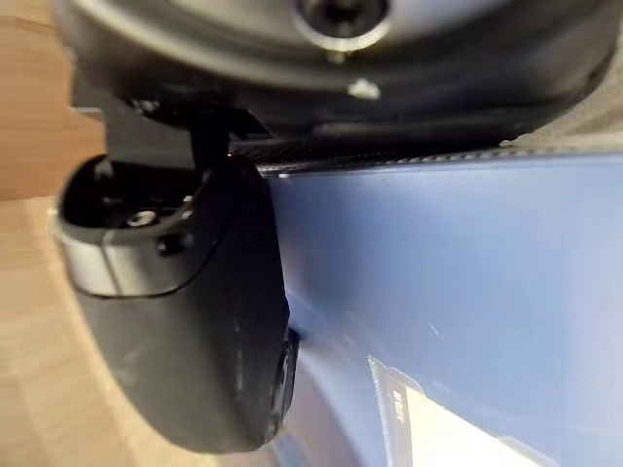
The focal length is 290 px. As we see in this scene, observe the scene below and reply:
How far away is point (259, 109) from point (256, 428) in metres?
0.075

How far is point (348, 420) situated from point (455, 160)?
0.100 m

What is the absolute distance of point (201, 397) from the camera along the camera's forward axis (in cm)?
6.2

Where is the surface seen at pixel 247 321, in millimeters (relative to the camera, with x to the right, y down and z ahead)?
(-16, 19, 68)

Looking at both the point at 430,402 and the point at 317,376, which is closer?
the point at 430,402

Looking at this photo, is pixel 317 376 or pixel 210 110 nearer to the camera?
pixel 210 110

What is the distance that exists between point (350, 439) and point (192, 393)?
7.9 cm

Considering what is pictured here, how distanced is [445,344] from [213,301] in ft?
0.158

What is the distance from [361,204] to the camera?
0.062 m

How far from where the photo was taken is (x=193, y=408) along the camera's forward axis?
6.3cm

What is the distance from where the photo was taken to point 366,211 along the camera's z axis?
6.2 cm

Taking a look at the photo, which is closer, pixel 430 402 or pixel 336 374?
pixel 430 402

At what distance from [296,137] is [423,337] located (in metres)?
0.052

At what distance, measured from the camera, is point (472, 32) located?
0.125 ft

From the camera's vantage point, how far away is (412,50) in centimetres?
4.1

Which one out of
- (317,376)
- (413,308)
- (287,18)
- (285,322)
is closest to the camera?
(287,18)

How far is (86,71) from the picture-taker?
4.8 cm

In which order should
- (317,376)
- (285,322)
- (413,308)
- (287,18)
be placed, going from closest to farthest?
(287,18) → (413,308) → (285,322) → (317,376)

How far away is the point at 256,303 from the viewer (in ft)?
0.231

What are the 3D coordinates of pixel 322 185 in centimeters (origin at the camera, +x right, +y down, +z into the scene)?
(0.1, -1.2, 6.9)

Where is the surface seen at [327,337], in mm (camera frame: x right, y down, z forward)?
(3, 32, 94)

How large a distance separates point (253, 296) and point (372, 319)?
1.19 inches

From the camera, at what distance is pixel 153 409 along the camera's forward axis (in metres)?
0.063
